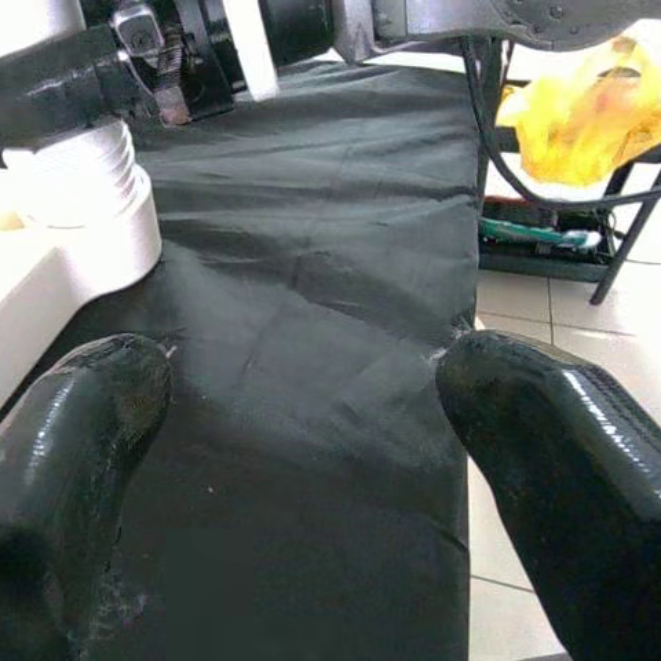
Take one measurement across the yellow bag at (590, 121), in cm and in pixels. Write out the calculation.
Real size ≈ 18.0 cm
Edge pixels: (565, 66), (613, 171)
Apparent size = √((613 − 565)² + (171 − 66)²) = 115 px
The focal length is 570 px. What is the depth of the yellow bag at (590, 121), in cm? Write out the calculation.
Distance from the camera = focal length × real size / apparent size = 570 × 18.0 / 115 = 89.2 cm
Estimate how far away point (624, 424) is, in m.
0.064
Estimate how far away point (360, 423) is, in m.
0.202
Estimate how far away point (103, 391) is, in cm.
7.7
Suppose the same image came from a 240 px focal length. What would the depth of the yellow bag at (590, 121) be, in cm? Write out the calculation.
Distance from the camera = focal length × real size / apparent size = 240 × 18.0 / 115 = 37.6 cm
